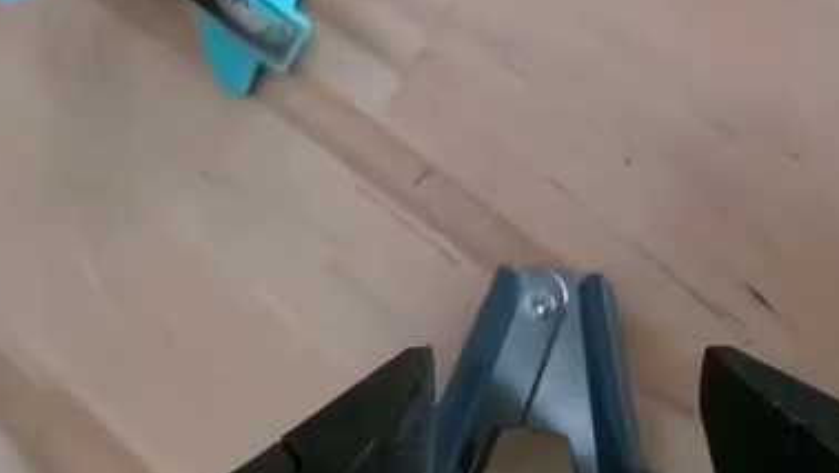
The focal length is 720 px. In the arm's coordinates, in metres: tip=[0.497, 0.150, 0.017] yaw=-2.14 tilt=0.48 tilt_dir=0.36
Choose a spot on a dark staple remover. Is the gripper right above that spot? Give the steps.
Dark staple remover: pixel (538, 374)
Spot straight below the gripper: (601, 358)
Offset right in the picture ~ -0.011 m
Offset up in the picture ~ -0.003 m
Picture right, in the arm's axes = (cos(yaw), sin(yaw)) = (cos(-2.14), sin(-2.14)) = (-0.539, -0.842)
Picture up, in the arm's axes = (-sin(yaw), cos(yaw)) = (0.842, -0.539)
Move = offset right * picture right + offset up * picture up = -0.011 * (-0.539, -0.842) + (-0.003) * (0.842, -0.539) = (0.003, 0.011) m
New position = tip + move = (0.497, 0.150) + (0.003, 0.011) = (0.500, 0.161) m
Length of the move = sqrt(0.003**2 + 0.011**2) = 0.011 m
Lined up (within 0.02 m)? 0.011 < 0.02, so yes
